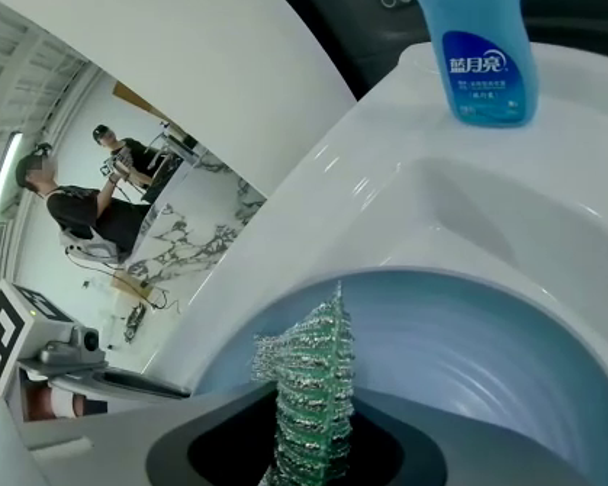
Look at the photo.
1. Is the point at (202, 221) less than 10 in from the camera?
No
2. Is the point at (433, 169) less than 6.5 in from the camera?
Yes
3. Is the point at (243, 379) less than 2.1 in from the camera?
No
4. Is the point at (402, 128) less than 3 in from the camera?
No
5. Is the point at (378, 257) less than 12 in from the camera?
Yes
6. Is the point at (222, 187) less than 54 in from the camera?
Yes
